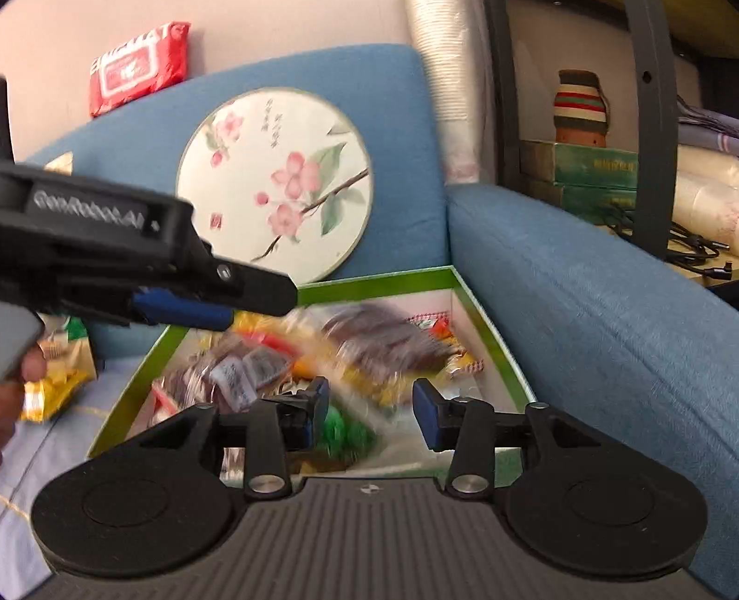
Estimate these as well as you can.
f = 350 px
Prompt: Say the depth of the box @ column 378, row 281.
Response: 0.325 m

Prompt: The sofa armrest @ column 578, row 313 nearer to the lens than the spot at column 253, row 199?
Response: yes

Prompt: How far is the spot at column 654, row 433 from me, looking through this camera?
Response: 0.089 m

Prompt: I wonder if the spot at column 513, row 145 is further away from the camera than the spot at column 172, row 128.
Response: yes

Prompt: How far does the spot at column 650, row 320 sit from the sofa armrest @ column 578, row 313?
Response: 0.040 m

